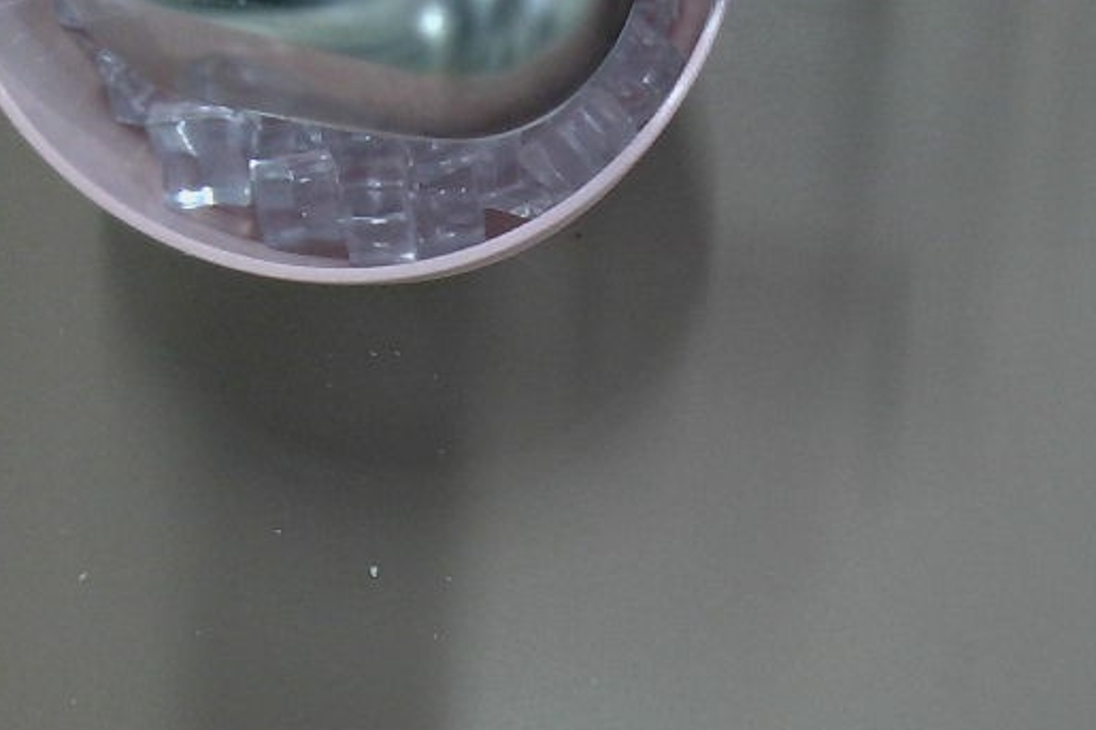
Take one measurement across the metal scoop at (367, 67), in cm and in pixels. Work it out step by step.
Actual span ≈ 12.5 cm
Edge pixels: (135, 67), (594, 67)
Span in pixels = 594 - 135 = 459 px
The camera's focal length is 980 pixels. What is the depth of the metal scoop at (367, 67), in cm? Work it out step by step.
Distance from the camera = focal length * actual span / span in pixels = 980 * 12.5 / 459 = 26.7 cm
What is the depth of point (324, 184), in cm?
28.0
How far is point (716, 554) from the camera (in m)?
0.339
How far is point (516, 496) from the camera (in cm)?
33.6
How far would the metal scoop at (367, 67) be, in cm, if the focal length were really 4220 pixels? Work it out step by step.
Distance from the camera = focal length * actual span / span in pixels = 4220 * 12.5 / 459 = 114.9 cm
